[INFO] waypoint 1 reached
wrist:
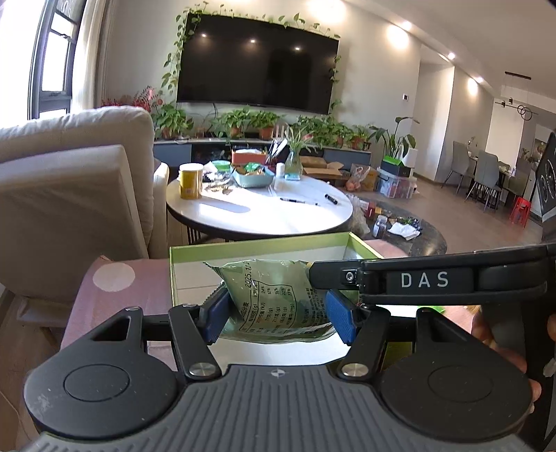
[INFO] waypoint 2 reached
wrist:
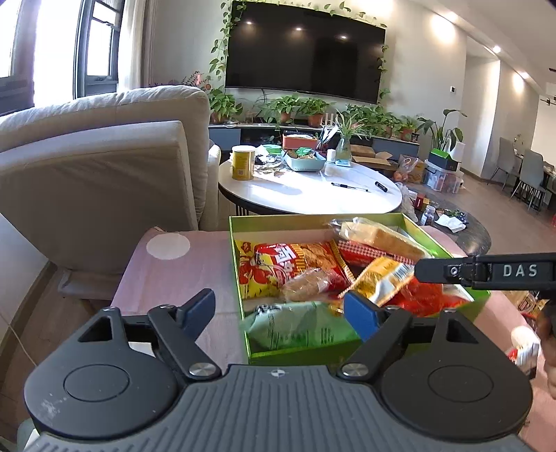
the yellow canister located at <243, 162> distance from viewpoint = 36 in
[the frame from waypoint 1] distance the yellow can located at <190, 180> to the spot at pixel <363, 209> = 30 in
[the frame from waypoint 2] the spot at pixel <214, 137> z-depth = 85 in
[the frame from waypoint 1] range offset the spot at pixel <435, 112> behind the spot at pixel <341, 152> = 30 in
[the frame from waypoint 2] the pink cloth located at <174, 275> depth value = 13 in
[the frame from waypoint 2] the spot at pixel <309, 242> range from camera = 15 in
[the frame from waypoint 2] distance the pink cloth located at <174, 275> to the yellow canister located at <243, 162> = 26 in
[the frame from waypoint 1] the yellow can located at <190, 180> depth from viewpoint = 34 in
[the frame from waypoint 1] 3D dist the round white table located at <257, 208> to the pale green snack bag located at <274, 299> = 30 in
